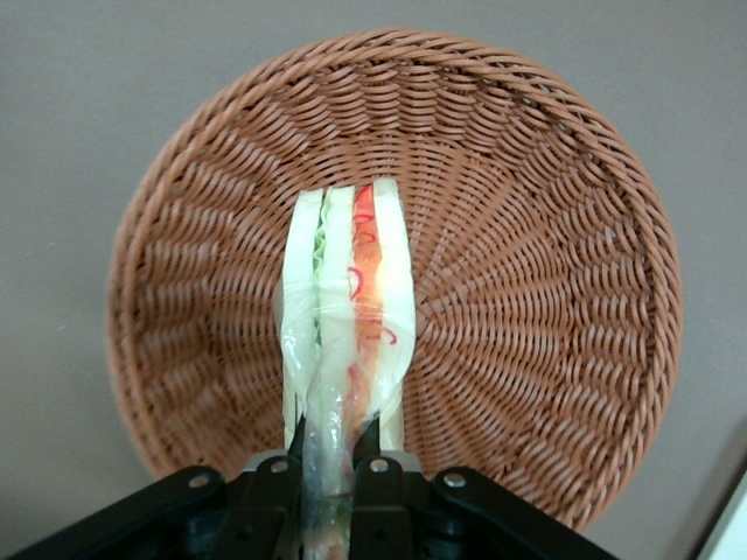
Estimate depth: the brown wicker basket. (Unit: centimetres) Around 27.1 cm.
